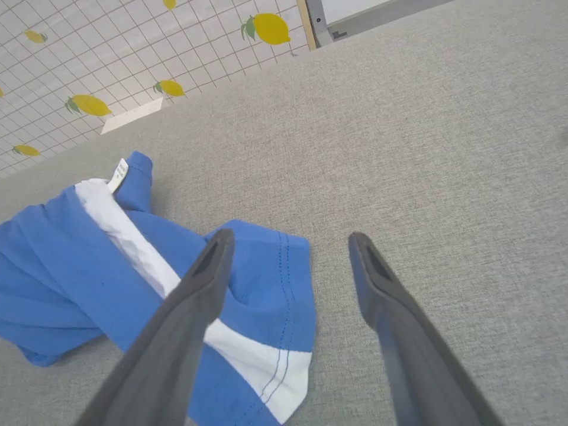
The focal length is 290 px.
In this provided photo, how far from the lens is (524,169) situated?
180 millimetres

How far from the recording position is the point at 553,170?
6.87 inches

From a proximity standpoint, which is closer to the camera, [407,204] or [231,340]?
[231,340]

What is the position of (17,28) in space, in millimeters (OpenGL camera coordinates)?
(-653, 453, -677)

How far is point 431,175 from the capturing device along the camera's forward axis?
19.6cm

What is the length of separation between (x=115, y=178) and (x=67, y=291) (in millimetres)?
93

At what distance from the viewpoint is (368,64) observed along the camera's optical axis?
0.945ft

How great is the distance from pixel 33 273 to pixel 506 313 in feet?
0.939

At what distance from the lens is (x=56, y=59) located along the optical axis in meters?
0.750

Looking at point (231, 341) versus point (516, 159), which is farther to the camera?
point (516, 159)

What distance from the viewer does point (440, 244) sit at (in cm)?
17.3

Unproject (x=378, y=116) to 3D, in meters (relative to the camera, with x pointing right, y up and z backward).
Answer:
(0.078, 0.080, -0.240)

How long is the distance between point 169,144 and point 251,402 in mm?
265

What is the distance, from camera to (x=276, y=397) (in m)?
0.159

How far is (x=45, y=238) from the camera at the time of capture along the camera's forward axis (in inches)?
7.94

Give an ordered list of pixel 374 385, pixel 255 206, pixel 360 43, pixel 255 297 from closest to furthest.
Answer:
pixel 374 385 → pixel 255 297 → pixel 255 206 → pixel 360 43

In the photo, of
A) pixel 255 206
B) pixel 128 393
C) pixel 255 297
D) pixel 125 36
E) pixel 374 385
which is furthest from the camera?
pixel 125 36

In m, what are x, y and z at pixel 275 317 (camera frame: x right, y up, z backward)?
(-0.004, -0.059, -0.165)

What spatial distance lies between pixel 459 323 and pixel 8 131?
1279 millimetres

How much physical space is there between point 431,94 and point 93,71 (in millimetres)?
898

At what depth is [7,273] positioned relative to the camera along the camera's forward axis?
197mm

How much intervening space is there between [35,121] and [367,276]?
1178mm

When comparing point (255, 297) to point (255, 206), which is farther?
point (255, 206)
